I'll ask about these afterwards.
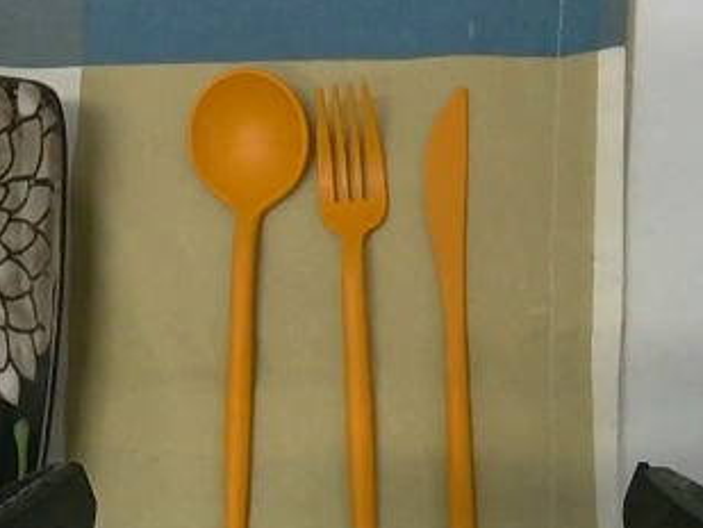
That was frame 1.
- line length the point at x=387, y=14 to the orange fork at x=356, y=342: 0.11m
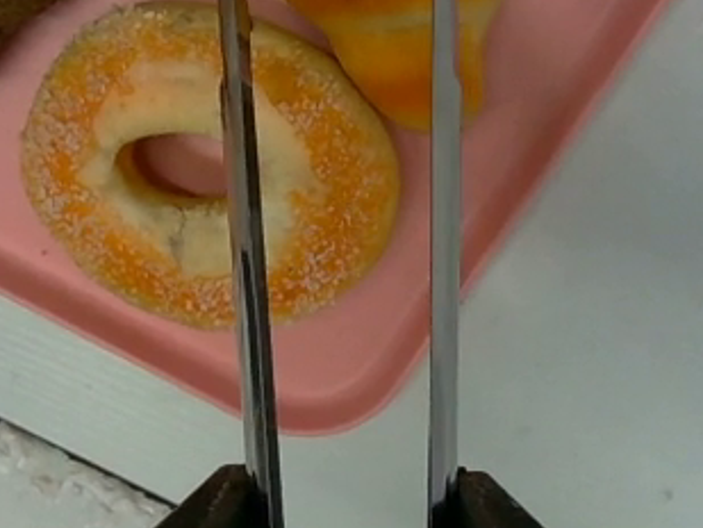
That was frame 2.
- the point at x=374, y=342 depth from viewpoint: 0.28m
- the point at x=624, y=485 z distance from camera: 0.29m
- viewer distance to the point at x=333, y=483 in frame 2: 0.30m
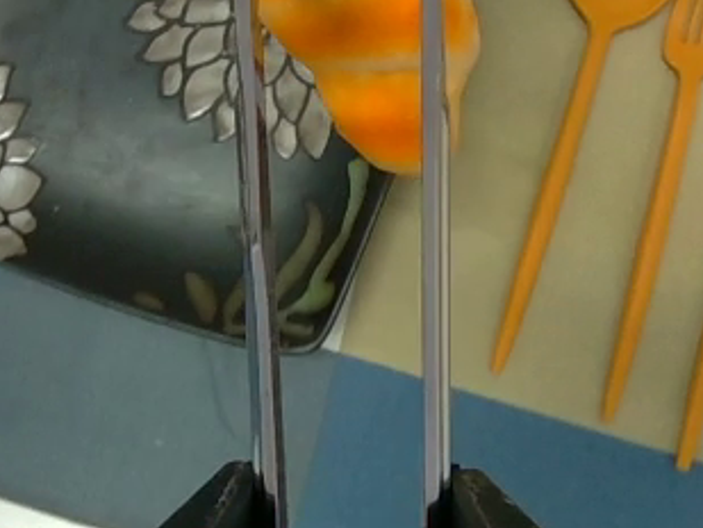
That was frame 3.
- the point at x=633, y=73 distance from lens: 0.34m
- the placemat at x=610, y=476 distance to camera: 0.33m
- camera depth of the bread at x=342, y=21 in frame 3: 0.21m
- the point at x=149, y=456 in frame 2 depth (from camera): 0.30m
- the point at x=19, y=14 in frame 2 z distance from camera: 0.23m
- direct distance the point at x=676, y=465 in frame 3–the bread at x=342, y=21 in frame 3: 0.22m
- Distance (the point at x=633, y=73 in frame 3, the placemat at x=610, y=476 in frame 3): 0.15m
